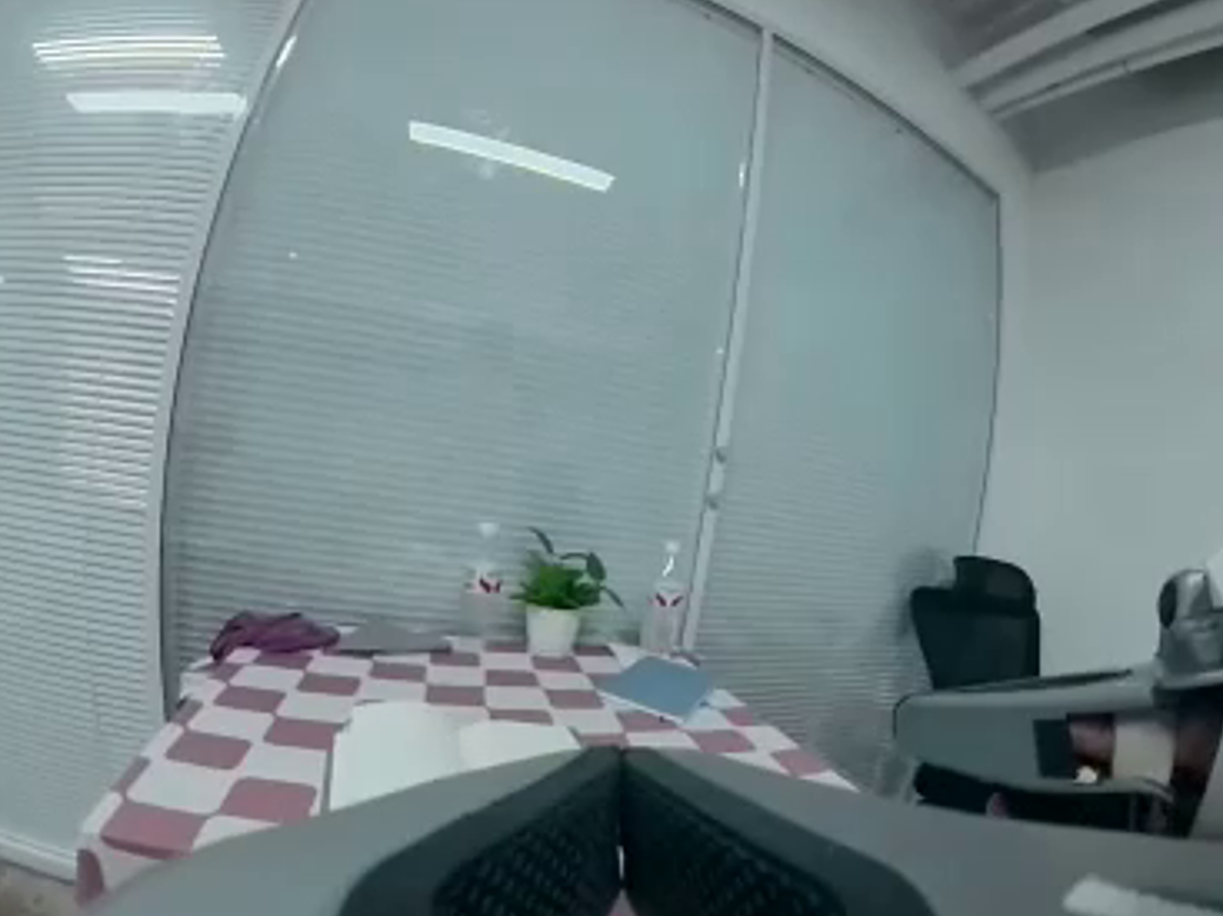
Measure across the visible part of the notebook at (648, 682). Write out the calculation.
Real size ≈ 14.7 cm
Edge pixels: (618, 672), (700, 700)
Size in the image = √((700 - 618)² + (700 - 672)²) = 87 px
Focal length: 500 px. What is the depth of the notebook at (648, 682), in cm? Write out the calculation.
Distance = focal length · real size / size in the image = 500 · 14.7 / 87 = 84.5 cm
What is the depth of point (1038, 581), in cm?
132.7
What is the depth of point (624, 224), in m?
0.988
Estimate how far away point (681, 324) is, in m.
1.055
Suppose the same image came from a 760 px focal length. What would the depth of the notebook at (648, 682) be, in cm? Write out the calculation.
Distance = focal length · real size / size in the image = 760 · 14.7 / 87 = 128.4 cm
